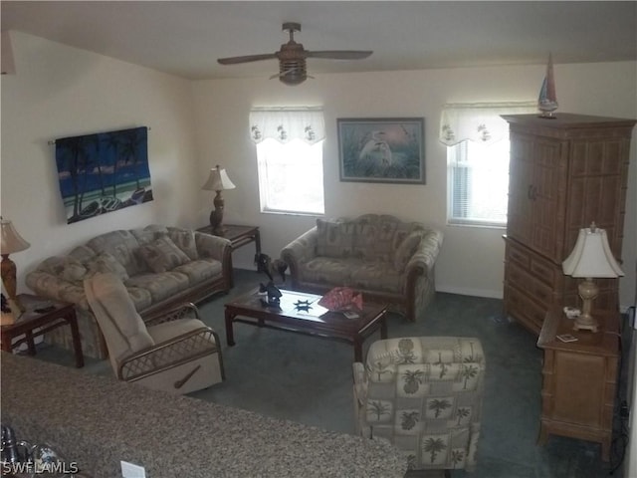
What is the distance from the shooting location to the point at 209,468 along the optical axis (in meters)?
1.67

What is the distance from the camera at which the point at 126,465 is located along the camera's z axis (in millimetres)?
1765

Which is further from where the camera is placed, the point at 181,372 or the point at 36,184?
the point at 36,184

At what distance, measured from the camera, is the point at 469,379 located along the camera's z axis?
3379 millimetres

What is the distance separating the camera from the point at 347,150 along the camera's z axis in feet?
23.1

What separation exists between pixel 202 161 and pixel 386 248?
2.85 meters

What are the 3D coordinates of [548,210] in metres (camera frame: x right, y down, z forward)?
(1.88, -0.23, 5.07)

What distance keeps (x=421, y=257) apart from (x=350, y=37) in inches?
84.5

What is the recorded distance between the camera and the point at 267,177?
25.7 ft

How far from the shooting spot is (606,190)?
16.2 feet

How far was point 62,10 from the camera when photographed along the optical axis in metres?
4.89

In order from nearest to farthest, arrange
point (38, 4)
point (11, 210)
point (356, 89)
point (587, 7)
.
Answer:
point (587, 7), point (38, 4), point (11, 210), point (356, 89)

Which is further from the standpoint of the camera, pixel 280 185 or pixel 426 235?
pixel 280 185

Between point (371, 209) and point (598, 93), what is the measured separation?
104 inches

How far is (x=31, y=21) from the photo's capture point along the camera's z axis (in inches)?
206

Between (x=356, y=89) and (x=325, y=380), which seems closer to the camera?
(x=325, y=380)

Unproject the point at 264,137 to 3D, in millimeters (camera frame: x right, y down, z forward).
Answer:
(-658, -1226, 7535)

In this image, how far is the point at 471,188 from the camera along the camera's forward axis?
21.7 ft

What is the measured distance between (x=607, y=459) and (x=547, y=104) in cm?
278

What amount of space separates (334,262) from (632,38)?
350cm

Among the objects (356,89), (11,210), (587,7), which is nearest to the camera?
(587,7)

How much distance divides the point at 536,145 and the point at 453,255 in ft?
6.45

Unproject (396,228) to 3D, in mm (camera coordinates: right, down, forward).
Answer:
(852, -114, 6773)
